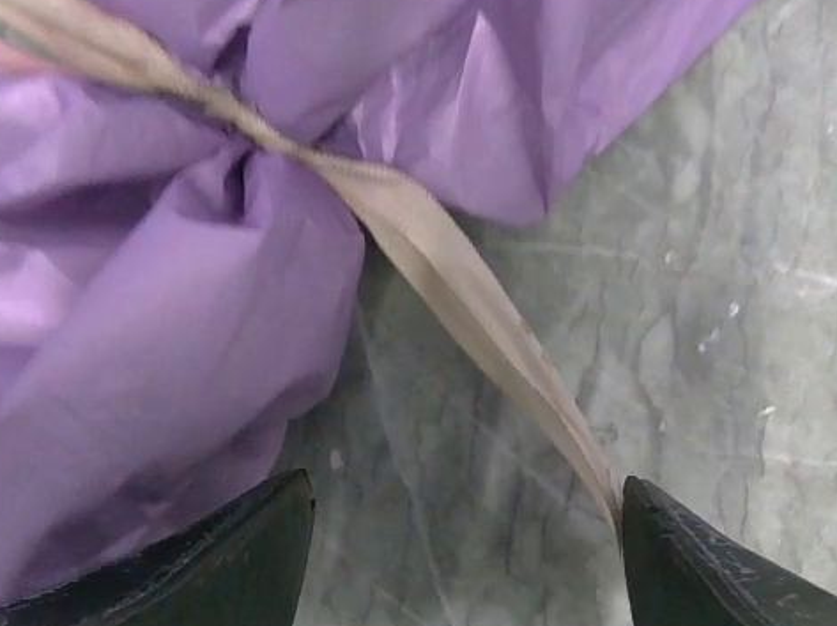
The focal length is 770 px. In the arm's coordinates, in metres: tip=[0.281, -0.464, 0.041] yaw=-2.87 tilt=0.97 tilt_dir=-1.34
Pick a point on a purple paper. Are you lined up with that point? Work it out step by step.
Purple paper: pixel (52, 274)
Where the gripper would land if lowered straight down: (461, 488)
Error right in the image ≈ -0.064 m
Error up in the image ≈ 0.032 m
Image right, in the arm's axes = (cos(yaw), sin(yaw)) = (cos(-2.87), sin(-2.87)) = (-0.963, -0.268)
Image up, in the arm's axes = (-sin(yaw), cos(yaw)) = (0.268, -0.963)
Move = error right × image right + error up × image up = -0.064 × (-0.963, -0.268) + 0.032 × (0.268, -0.963) = (0.070, -0.014) m
Target = tip + move = (0.281, -0.464) + (0.070, -0.014) = (0.351, -0.478) m
Distance to move = √(0.070² + (-0.014)²) = 0.071 m
Lined up (within 0.02 m)? 0.071 ≥ 0.02, so no
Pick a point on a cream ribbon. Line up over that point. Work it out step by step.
Cream ribbon: pixel (92, 43)
Where the gripper would land if lowered straight down: (461, 488)
Error right in the image ≈ -0.069 m
Error up in the image ≈ 0.080 m
Image right, in the arm's axes = (cos(yaw), sin(yaw)) = (cos(-2.87), sin(-2.87)) = (-0.963, -0.268)
Image up, in the arm's axes = (-sin(yaw), cos(yaw)) = (0.268, -0.963)
Move = error right × image right + error up × image up = -0.069 × (-0.963, -0.268) + 0.080 × (0.268, -0.963) = (0.088, -0.059) m
Target = tip + move = (0.281, -0.464) + (0.088, -0.059) = (0.369, -0.523) m
Distance to move = √(0.088² + (-0.059)²) = 0.106 m
Lined up before the move (within 0.02 m)? 0.106 ≥ 0.02, so no
